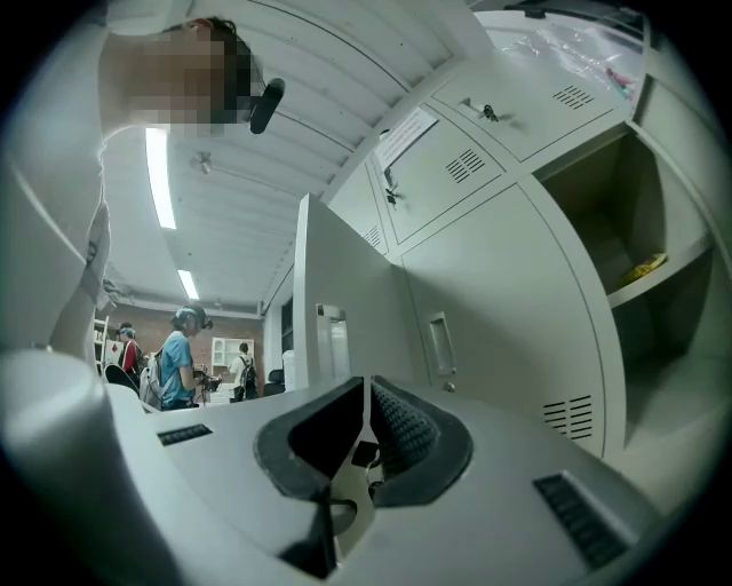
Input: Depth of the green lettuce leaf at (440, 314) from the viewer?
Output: I don't see a green lettuce leaf.
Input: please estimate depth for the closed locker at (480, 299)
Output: Approximately 227 mm.
